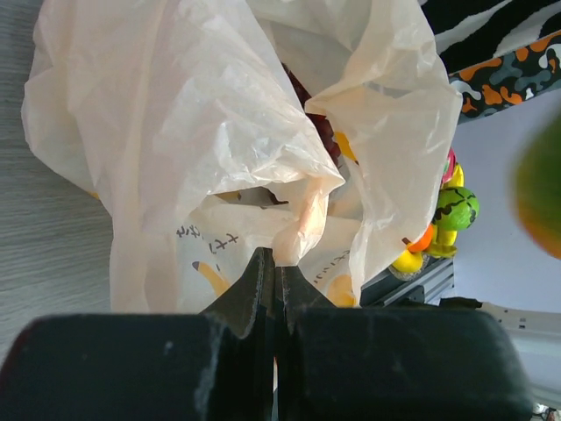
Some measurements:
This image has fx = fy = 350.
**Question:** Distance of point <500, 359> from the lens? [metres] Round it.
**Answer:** 0.03 m

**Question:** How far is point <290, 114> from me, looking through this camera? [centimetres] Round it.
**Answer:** 17 cm

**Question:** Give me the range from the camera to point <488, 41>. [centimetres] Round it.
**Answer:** 44 cm

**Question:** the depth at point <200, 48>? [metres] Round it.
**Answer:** 0.17 m

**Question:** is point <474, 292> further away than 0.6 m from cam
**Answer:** Yes

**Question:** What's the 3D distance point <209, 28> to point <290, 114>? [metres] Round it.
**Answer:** 0.06 m

